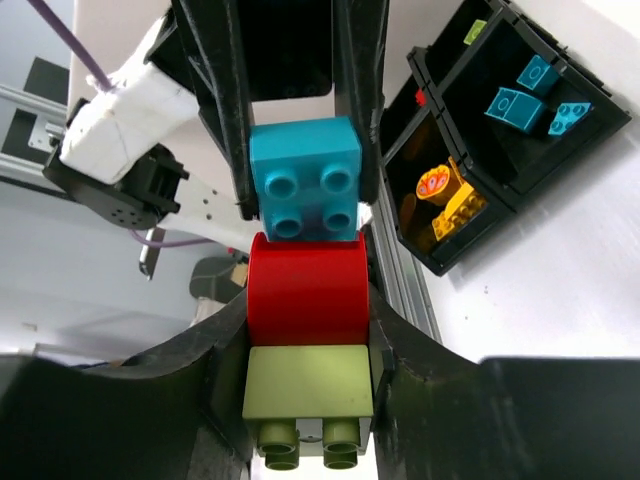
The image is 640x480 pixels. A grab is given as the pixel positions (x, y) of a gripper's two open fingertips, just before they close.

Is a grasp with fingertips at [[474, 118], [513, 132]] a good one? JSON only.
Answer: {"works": false, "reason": "blocked"}

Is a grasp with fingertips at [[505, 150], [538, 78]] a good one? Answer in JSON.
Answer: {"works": false, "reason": "blocked"}

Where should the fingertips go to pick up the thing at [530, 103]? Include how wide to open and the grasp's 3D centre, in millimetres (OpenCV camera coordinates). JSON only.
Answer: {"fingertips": [[511, 137], [535, 93]], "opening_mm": 51, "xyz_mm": [214, -134, 428]}

